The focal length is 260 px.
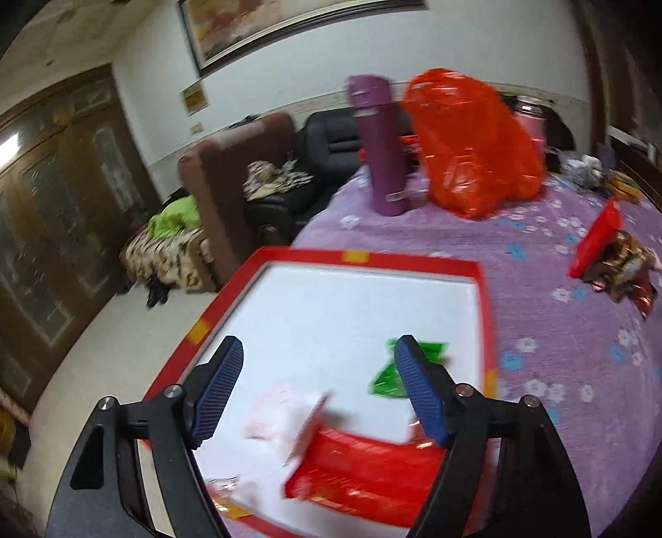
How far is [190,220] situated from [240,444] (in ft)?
5.43

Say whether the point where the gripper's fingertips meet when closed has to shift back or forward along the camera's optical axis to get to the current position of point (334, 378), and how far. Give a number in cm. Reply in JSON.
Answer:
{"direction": "forward", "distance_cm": 6.1}

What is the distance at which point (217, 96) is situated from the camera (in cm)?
172.7

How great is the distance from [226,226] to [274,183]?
1.130 ft

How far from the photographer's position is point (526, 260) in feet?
0.78

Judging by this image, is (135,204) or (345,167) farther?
(135,204)

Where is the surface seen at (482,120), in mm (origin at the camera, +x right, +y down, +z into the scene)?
(237, -217, 264)

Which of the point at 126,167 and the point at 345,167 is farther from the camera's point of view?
the point at 126,167

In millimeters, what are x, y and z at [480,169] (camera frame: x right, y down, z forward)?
(238, -150, 299)

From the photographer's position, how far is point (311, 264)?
30.3cm

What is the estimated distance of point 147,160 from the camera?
8.009ft

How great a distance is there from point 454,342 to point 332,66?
188.1 centimetres

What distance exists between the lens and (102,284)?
6.757 feet

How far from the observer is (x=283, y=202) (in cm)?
124.7

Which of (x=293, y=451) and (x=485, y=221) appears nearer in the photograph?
(x=293, y=451)

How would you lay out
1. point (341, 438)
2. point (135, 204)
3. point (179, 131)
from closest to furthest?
point (341, 438), point (179, 131), point (135, 204)

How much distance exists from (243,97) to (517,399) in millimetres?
2322

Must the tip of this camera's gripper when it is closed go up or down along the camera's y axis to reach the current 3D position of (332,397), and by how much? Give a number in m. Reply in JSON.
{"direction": "down", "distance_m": 0.061}

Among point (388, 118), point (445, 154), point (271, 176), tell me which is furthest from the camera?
point (271, 176)

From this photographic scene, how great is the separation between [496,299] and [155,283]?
7.281 feet

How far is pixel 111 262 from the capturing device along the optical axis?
2180mm

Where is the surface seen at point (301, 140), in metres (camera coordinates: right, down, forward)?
(-0.112, -0.884, 1.562)

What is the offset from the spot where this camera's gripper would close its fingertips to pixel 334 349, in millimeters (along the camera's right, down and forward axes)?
(14, 32, 83)

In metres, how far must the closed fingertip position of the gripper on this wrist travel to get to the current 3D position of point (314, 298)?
0.14

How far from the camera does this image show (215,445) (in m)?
0.15

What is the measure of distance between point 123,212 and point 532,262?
333.5 cm

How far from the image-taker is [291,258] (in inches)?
12.35
